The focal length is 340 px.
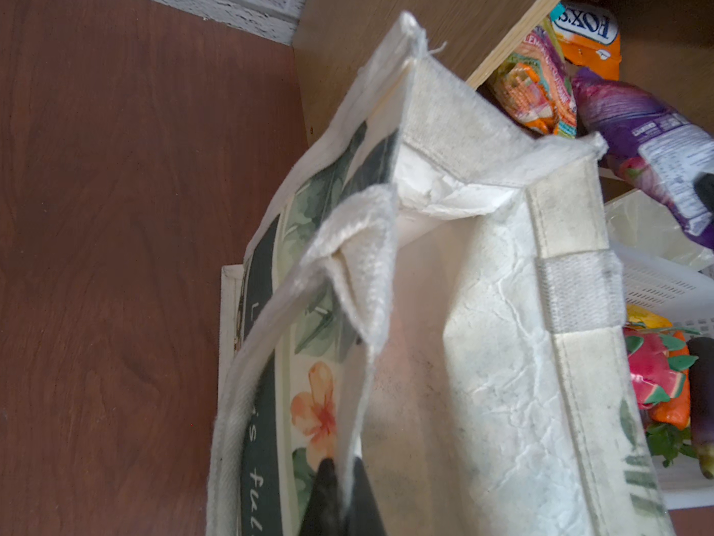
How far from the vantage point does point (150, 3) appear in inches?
14.51

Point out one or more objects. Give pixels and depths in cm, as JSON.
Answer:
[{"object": "tote", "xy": [496, 330], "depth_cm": 16.7}]

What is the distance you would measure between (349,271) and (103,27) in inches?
16.52

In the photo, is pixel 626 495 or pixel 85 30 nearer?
pixel 626 495

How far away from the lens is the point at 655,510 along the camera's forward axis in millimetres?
152

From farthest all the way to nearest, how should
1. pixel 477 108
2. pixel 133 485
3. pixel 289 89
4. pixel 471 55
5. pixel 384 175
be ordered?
pixel 289 89 > pixel 133 485 > pixel 471 55 > pixel 477 108 > pixel 384 175

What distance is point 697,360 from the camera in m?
0.498

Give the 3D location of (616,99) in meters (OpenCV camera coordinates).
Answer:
(0.213, -0.129, 0.296)

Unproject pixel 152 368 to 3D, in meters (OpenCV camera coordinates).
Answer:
(-0.162, 0.074, 0.261)

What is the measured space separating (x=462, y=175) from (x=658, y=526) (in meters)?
0.165

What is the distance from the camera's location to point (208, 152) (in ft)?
1.125

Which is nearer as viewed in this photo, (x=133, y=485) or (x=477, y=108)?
(x=477, y=108)

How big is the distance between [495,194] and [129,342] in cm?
27.5

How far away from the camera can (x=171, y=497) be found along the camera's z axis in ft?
0.789

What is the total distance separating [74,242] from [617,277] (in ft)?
1.188

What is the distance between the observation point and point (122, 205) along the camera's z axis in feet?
0.950

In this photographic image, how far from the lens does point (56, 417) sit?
226mm

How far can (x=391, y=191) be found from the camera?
0.086 metres
